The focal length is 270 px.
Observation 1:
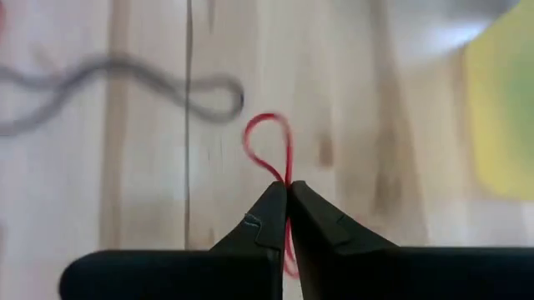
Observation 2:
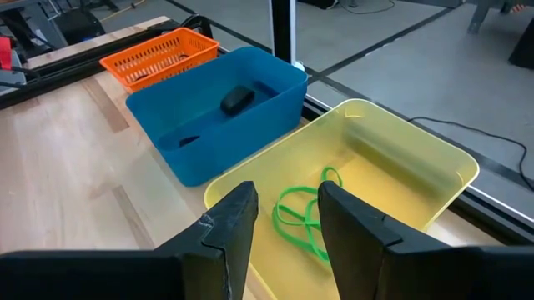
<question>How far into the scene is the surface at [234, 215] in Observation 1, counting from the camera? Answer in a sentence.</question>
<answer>The scene depth at the surface at [234, 215] in Observation 1 is 15.1 centimeters.</answer>
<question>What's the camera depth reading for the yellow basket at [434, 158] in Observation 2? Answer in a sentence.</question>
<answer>The distance from the camera to the yellow basket at [434, 158] in Observation 2 is 23.3 centimeters.</answer>
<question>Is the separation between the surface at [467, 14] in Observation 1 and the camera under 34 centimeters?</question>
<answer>yes</answer>
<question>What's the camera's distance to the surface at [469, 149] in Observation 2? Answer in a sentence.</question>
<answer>Relative to the camera, the surface at [469, 149] in Observation 2 sits at a depth of 137.4 centimeters.</answer>
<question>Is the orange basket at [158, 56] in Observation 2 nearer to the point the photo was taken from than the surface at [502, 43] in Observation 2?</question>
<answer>yes</answer>
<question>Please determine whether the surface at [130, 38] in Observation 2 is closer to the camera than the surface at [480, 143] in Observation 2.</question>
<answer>yes</answer>
